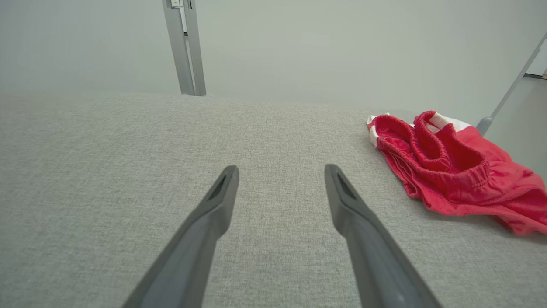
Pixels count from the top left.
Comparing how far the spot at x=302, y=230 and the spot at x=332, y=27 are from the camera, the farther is the spot at x=332, y=27.
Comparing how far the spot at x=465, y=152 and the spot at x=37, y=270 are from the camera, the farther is the spot at x=465, y=152.
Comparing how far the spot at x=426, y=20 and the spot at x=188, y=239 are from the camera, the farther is the spot at x=426, y=20.
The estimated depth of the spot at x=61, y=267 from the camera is 0.13 m.
